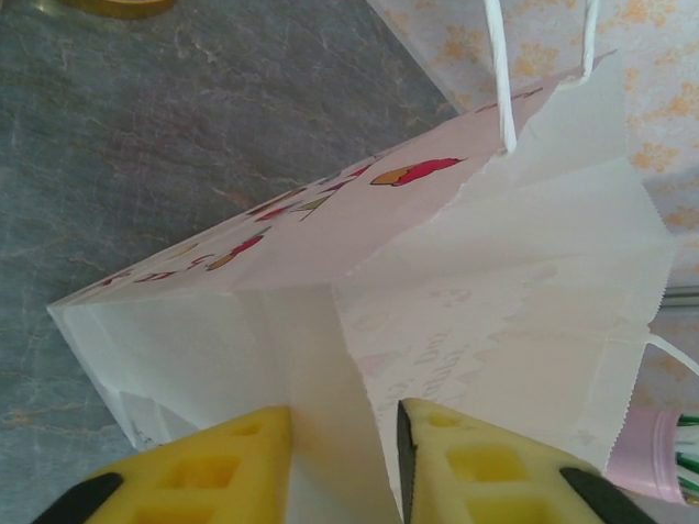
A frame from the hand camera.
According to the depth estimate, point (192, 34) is thirty-six centimetres from the camera.
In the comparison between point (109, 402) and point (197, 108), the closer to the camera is point (109, 402).
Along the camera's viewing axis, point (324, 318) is seven centimetres out.
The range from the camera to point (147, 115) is thirty-two centimetres.
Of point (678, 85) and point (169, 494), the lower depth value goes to point (169, 494).
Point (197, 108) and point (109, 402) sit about twenty-three centimetres from each other.
